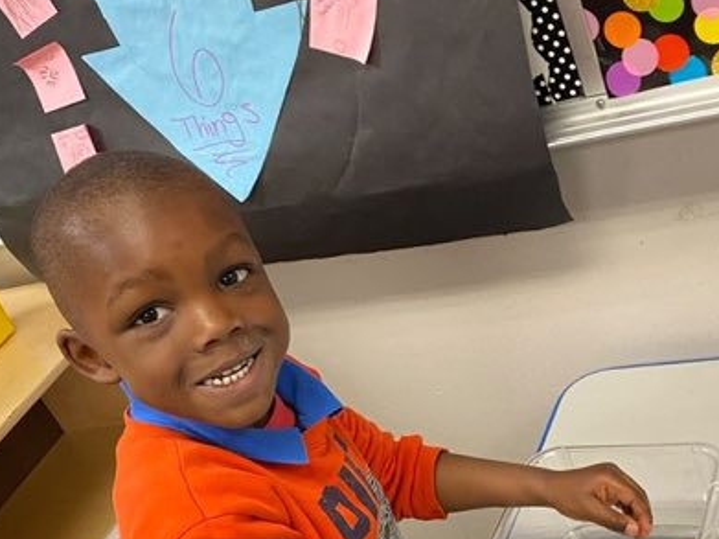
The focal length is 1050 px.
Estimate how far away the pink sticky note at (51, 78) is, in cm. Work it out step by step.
Endpoints: (37, 49), (68, 107)
True size: about 9.0 cm
Size in the image = sqrt((68 - 37)^2 + (107 - 49)^2) = 66 px
Distance = focal length * true size / size in the image = 1050 * 9.0 / 66 = 143.2 cm
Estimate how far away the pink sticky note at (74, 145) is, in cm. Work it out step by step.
Endpoints: (61, 130), (75, 167)
True size: about 5.5 cm
Size in the image = sqrt((75 - 61)^2 + (167 - 130)^2) = 40 px
Distance = focal length * true size / size in the image = 1050 * 5.5 / 40 = 144.4 cm
